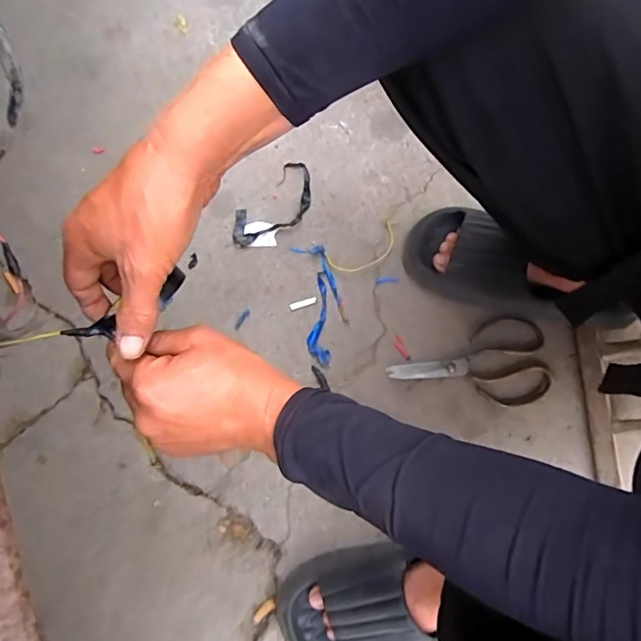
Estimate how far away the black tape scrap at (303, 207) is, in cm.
69.9
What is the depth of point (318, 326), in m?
0.658
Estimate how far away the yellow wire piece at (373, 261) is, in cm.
68.2
